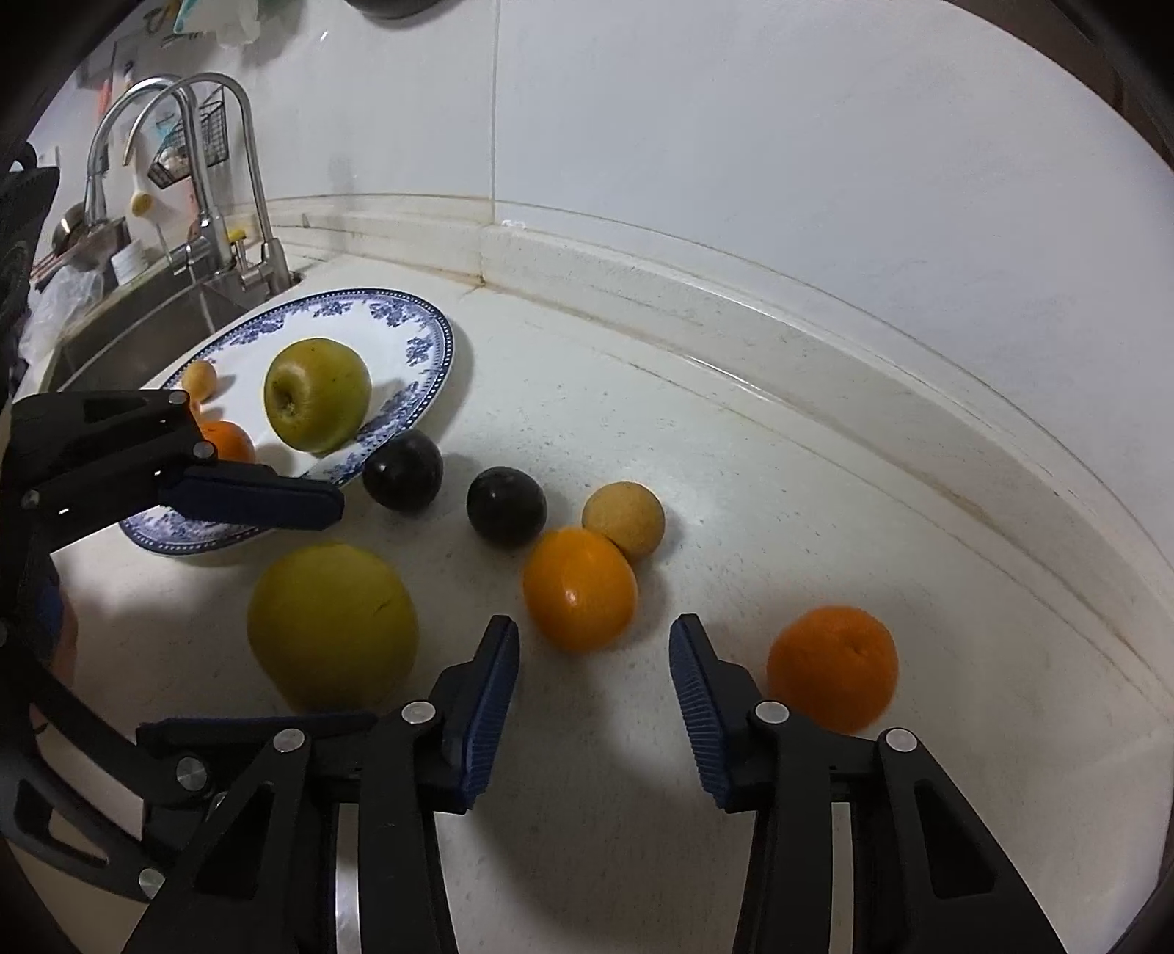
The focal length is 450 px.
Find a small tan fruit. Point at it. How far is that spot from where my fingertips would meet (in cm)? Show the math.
Where the fingertips would meet: pixel (597, 629), depth: about 12.9 cm
Small tan fruit: pixel (625, 511), depth: about 14.2 cm
Ahead = object depth - fingertip depth = 14.2 - 12.9 = 1.3 cm
Right of the fingertips: about 0.9 cm
Down from the fingertips: about -3.4 cm
Distance = sqrt(ahead^2 + right^2 + down^2) = sqrt(1.3^2 + 0.9^2 + (-3.4)^2) = 3.7 cm
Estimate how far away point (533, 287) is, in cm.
27.5
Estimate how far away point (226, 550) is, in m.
0.14
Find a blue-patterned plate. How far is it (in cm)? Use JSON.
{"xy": [401, 336], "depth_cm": 22.9}
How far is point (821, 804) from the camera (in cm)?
5.1
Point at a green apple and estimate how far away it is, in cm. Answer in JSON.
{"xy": [315, 385], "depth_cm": 14.9}
